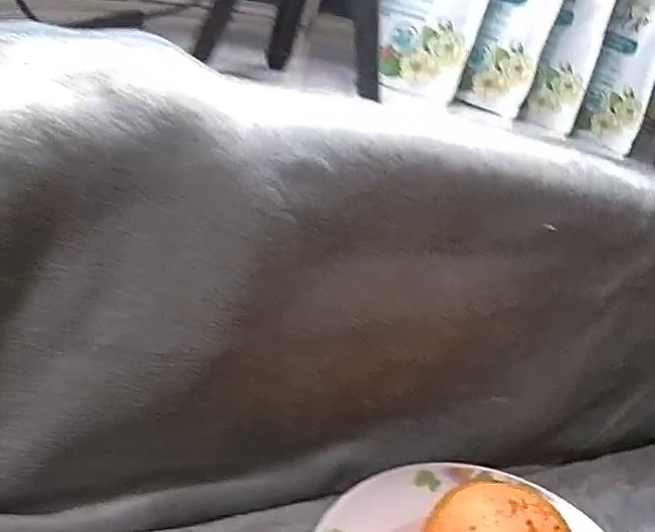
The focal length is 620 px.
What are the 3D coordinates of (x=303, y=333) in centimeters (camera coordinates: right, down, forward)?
(-1.0, 2.8, 25.4)

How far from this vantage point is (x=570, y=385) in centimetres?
35.1

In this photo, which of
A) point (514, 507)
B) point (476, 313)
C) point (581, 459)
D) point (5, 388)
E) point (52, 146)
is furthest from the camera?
point (581, 459)

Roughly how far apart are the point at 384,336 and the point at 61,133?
0.162 m

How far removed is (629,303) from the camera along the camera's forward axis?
336mm

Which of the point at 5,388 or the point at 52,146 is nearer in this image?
the point at 52,146

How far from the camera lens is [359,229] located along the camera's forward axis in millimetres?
245

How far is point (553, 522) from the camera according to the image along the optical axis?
24.7 cm

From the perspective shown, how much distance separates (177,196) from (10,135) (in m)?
0.063

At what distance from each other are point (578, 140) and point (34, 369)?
451mm

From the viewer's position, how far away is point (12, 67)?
0.193 metres

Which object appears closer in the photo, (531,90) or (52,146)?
(52,146)

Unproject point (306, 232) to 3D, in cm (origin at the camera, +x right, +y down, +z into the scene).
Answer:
(-0.8, -1.3, 23.2)

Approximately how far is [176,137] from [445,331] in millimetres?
155

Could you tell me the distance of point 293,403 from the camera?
0.901ft

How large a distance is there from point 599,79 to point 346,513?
0.425 m

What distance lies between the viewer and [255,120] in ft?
0.728

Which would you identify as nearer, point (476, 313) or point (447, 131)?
point (447, 131)

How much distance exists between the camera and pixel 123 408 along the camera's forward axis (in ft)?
0.778

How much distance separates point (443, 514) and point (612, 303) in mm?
162

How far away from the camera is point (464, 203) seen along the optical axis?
0.860 ft

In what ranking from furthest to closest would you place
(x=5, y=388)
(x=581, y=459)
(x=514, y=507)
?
(x=581, y=459)
(x=514, y=507)
(x=5, y=388)

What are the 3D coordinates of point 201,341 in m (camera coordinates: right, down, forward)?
(-0.048, 0.028, 0.232)
